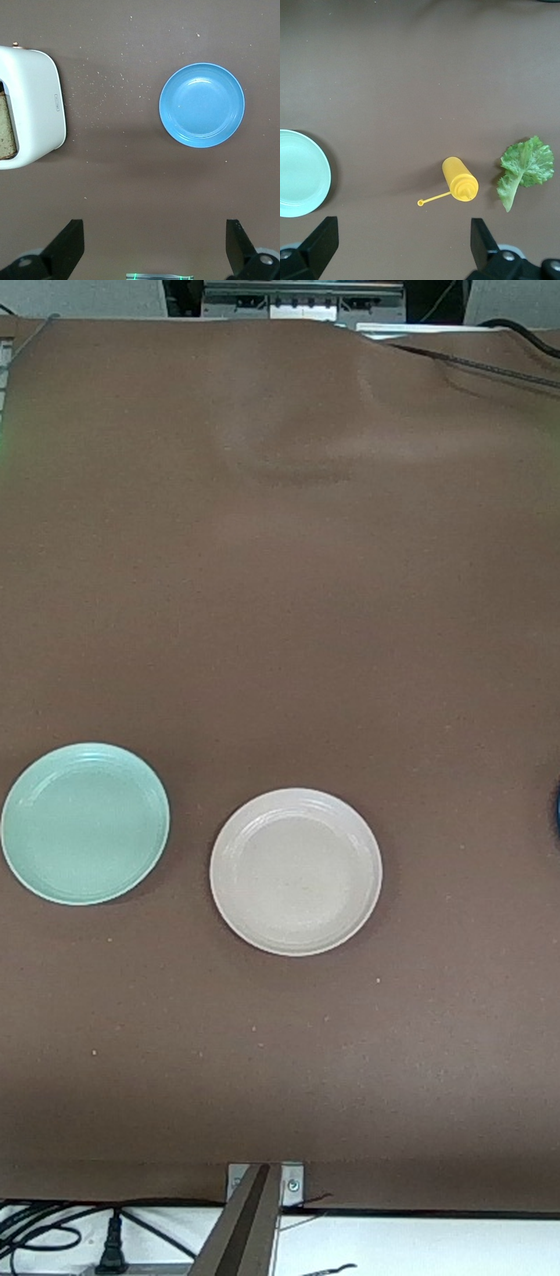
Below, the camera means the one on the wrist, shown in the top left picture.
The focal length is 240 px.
Q: How much do the fingers need to go left or right to get in line with the blue plate at (201, 104)? In millimeters, please. Answer in a sentence.
A: Relative to the jaws, the side-to-side position of the blue plate at (201, 104) is 82 millimeters to the right.
Q: need to line up on the white toaster at (35, 105), how much each way
In millimeters, please. Answer in a sentence.
A: To face the white toaster at (35, 105) head-on, the hand should translate 244 millimeters to the left and 88 millimeters up.
Q: I'm the arm. In my wrist camera, how far is the blue plate at (201, 104) above or below where I'm pointing? In millimeters, please. Answer in a sentence.
A: For the arm to point straight at the blue plate at (201, 104), its up/down shift in the gripper's own frame is 94 millimeters up.
Q: How far from the camera would you say the white toaster at (35, 105) is? In millimeters, please. Answer in a sentence.
A: From the lens, the white toaster at (35, 105) is about 448 millimeters away.
